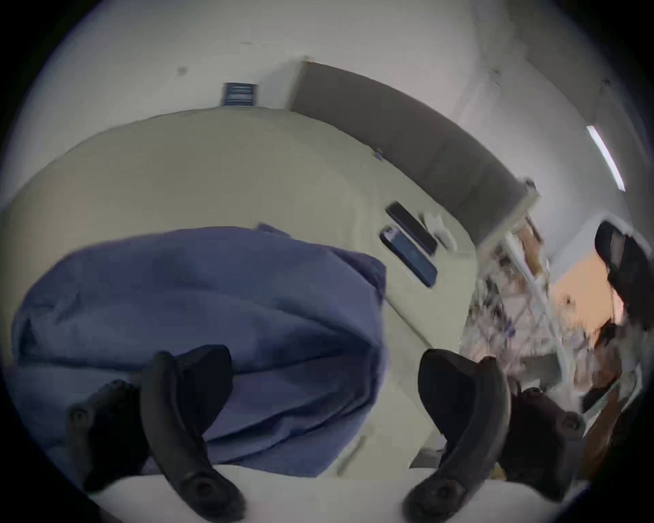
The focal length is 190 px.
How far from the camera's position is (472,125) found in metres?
2.557

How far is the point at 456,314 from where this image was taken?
0.302 metres

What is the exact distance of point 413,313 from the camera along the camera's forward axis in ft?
0.848

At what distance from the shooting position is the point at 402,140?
0.577 meters

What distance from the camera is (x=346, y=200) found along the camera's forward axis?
0.342 m

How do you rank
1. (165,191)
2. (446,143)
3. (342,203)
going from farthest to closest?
(446,143) > (342,203) > (165,191)

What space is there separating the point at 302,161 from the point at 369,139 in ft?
1.450

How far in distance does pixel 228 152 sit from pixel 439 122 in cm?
65.0

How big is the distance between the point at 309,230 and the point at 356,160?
0.339m

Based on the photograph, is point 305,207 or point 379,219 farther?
point 379,219

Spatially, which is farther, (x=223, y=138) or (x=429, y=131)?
(x=429, y=131)

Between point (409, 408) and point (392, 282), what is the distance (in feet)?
0.584

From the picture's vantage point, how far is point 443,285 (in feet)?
1.084

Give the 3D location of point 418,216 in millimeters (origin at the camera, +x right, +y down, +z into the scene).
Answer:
(228, -115, 439)

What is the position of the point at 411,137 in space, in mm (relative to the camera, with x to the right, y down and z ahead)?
(299, -443, 553)

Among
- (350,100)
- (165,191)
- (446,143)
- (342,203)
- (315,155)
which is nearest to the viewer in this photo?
(165,191)

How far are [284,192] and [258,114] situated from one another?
1.621ft

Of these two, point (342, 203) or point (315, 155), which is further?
point (315, 155)

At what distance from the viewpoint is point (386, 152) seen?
0.630 meters

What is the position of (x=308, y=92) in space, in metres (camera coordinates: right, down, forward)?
(-0.093, -0.838, 0.709)

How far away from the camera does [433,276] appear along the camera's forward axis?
1.088ft

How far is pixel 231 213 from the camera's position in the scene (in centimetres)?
22.1

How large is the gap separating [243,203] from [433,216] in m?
0.478
